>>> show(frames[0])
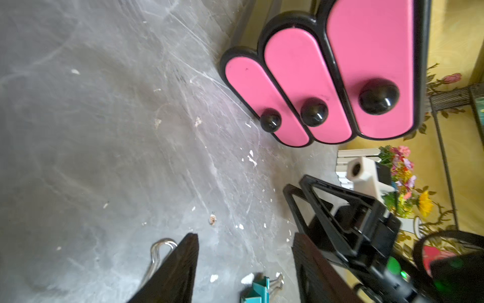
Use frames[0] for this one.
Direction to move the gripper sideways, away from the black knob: left.
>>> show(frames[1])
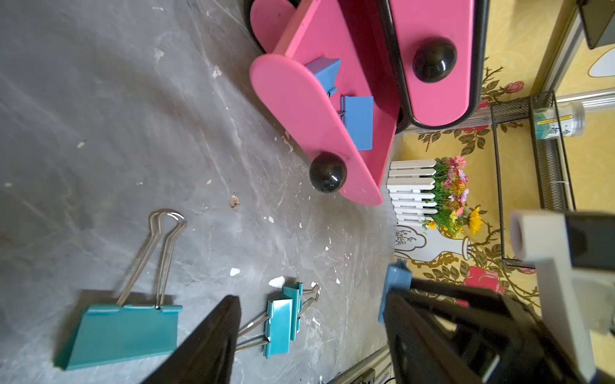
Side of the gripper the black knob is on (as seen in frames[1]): right
